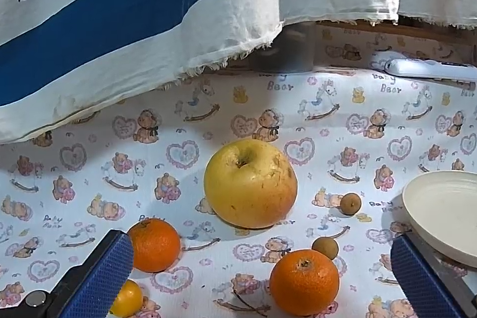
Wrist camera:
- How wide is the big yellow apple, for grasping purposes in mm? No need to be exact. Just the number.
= 84
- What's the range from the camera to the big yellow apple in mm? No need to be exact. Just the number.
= 265
